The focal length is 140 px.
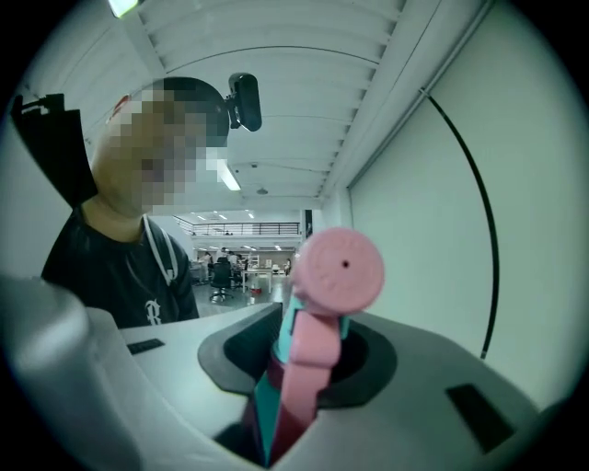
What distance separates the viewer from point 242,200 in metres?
3.353

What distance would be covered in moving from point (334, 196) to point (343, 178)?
1.514 ft

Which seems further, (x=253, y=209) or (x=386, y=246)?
(x=253, y=209)

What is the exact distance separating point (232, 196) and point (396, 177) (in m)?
3.415

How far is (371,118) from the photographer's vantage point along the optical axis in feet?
3.402

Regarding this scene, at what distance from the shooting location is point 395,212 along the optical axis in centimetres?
124.5

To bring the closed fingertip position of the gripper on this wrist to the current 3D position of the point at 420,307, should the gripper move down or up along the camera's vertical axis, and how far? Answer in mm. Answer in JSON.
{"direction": "down", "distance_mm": 538}

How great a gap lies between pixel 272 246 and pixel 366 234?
3.325 metres

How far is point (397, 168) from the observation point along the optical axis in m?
1.139

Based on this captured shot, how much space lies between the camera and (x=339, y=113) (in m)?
1.242

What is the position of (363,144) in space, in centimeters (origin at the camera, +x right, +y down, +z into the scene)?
(77.6, -110.4, 138.2)

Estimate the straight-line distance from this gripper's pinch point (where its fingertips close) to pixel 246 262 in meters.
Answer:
4.890

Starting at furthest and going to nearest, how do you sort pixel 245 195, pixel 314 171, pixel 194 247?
pixel 194 247 > pixel 245 195 > pixel 314 171

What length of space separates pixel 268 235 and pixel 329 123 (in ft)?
12.284

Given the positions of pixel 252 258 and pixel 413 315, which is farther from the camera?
pixel 252 258

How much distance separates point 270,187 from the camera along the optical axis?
9.556ft

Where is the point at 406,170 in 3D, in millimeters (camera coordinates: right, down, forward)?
(1010, -624, 1024)

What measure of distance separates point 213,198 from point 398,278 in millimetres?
3953

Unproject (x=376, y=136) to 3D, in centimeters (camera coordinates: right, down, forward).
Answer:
(87.1, -111.4, 120.8)

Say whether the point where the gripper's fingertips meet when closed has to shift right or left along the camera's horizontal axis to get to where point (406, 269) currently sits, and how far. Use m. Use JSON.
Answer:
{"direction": "right", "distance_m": 1.021}

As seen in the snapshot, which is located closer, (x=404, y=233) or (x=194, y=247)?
(x=404, y=233)

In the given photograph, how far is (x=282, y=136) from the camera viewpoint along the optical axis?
160.0 centimetres

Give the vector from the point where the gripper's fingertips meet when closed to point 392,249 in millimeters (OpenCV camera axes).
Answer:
(1007, 75, 1192)

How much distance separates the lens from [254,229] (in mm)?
4663

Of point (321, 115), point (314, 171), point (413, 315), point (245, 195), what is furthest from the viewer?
point (245, 195)

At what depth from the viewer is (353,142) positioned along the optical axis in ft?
4.723

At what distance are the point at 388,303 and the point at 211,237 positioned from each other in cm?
539.1
